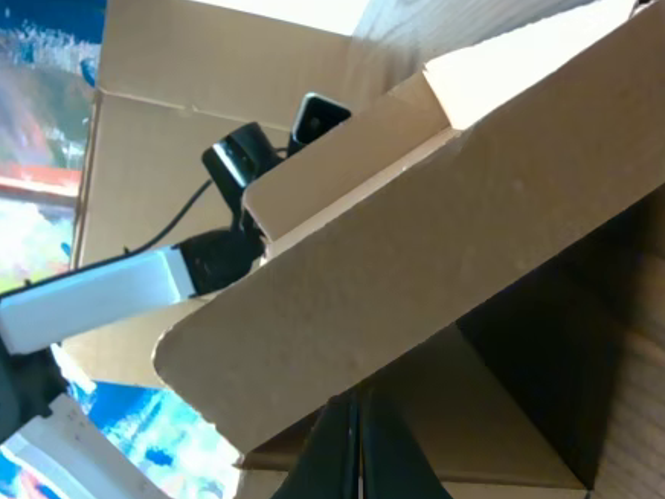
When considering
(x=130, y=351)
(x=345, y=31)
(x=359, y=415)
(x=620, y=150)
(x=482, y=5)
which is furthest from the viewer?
(x=130, y=351)

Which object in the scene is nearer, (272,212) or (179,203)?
(272,212)

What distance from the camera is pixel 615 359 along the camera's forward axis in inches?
5.22

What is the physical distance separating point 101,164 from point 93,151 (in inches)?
1.09

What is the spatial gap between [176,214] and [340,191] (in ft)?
2.716

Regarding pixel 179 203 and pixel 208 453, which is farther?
pixel 208 453

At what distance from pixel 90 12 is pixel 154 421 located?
867 millimetres

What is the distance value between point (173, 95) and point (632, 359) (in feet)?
3.413

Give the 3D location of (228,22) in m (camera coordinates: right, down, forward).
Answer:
(-0.210, -0.460, 1.008)

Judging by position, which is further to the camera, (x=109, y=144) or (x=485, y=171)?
(x=109, y=144)

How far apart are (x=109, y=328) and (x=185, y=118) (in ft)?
1.548

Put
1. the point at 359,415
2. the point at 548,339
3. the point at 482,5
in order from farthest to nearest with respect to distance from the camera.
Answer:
the point at 482,5 → the point at 548,339 → the point at 359,415

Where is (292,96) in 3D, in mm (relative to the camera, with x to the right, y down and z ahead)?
(-83, -318, 1036)

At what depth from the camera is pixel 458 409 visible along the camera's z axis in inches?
6.62

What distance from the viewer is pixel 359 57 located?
79.9 cm

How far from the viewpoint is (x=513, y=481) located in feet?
0.438

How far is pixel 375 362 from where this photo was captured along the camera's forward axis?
0.379ft

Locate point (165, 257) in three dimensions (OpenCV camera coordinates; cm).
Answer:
(-16.0, 0.7, 48.6)

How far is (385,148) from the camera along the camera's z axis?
0.291m

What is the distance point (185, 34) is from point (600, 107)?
3.449 ft

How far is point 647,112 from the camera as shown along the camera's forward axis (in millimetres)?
103

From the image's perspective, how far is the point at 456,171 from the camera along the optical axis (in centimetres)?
10.1

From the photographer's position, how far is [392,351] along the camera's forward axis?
0.116 metres
